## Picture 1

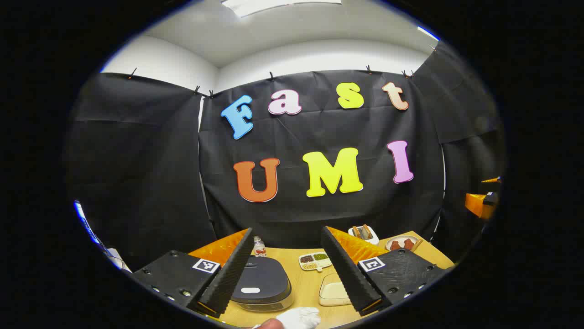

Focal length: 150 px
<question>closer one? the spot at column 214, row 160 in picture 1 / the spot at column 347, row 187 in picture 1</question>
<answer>spot at column 347, row 187 in picture 1</answer>
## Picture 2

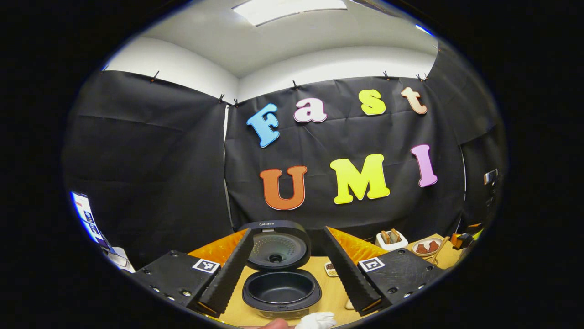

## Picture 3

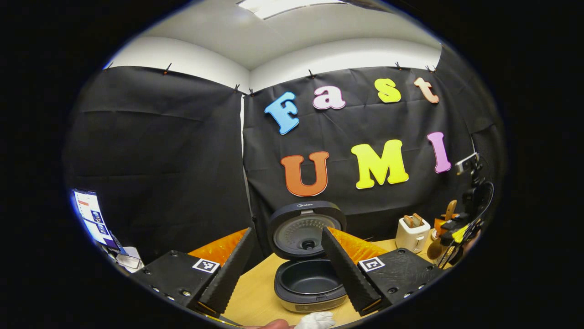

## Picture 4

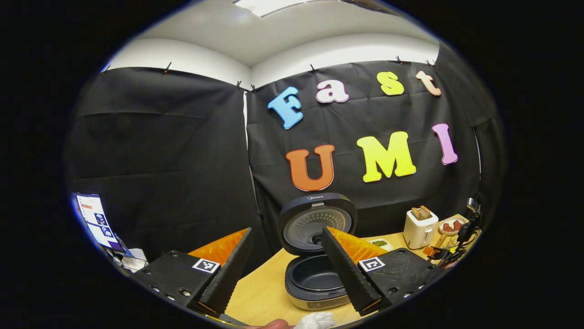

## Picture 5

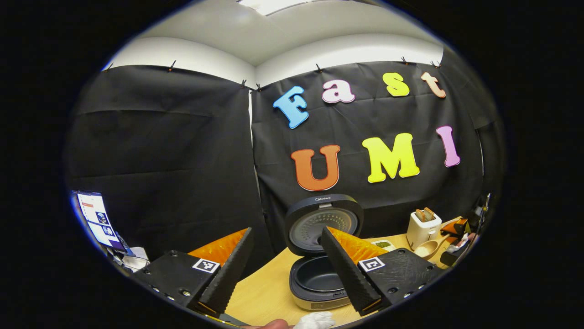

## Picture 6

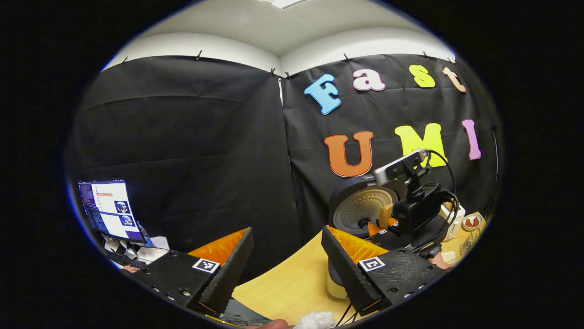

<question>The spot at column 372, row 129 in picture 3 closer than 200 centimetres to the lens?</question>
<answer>yes</answer>
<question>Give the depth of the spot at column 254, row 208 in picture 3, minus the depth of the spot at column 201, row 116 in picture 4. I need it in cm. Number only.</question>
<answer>24.8</answer>
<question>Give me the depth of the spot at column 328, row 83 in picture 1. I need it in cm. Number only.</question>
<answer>84.6</answer>
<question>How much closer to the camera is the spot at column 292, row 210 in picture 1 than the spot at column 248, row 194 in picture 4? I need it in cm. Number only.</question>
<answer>14.3</answer>
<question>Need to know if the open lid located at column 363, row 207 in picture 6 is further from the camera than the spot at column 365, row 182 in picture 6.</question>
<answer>yes</answer>
